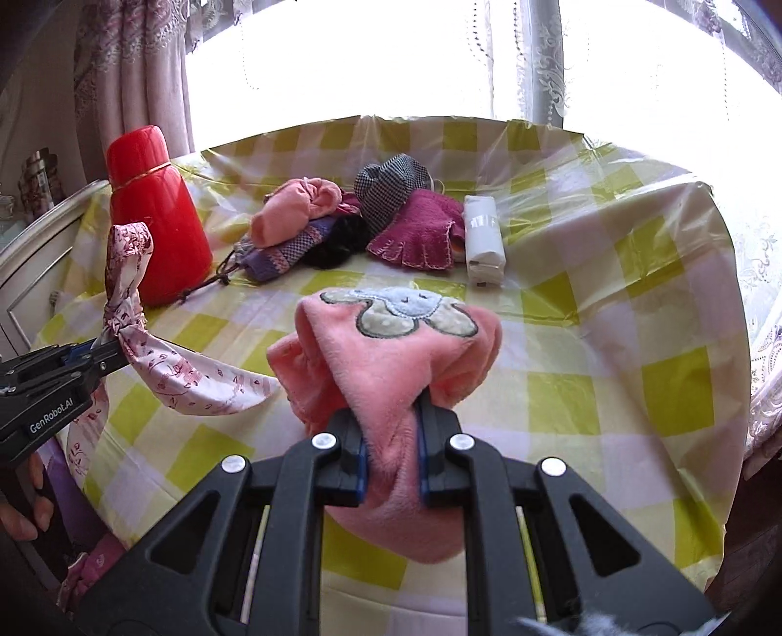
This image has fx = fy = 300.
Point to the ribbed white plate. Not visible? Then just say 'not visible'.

not visible

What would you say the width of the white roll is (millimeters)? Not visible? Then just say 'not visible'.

41 mm

